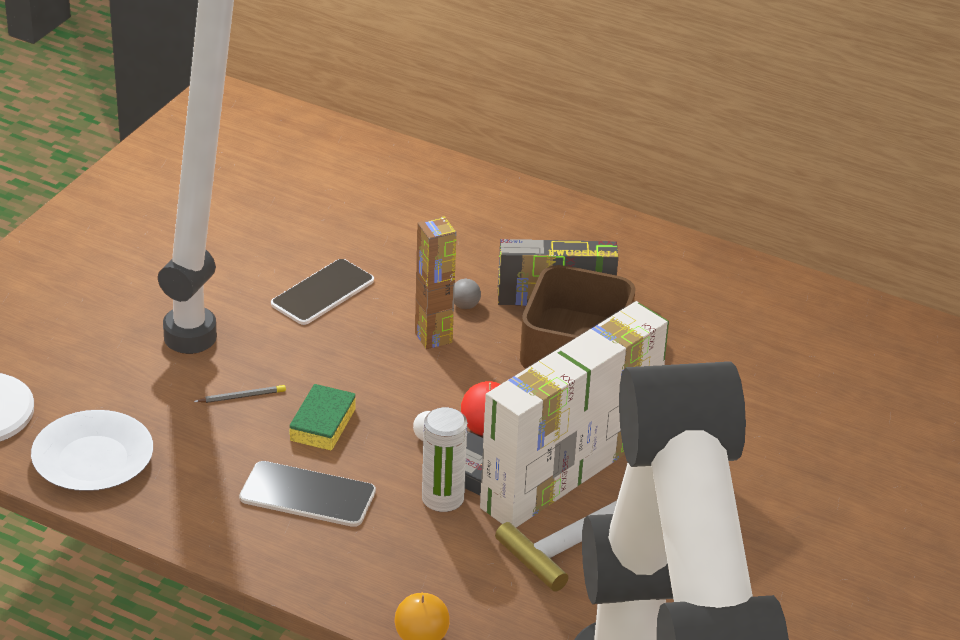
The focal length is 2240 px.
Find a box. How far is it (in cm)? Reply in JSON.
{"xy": [435, 282], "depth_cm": 299.0}
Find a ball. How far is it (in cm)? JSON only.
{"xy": [466, 294], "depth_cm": 310.1}
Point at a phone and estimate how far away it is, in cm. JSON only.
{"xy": [322, 291], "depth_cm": 313.6}
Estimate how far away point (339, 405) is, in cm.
291.5
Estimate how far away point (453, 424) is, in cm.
273.2
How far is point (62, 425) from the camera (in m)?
2.88
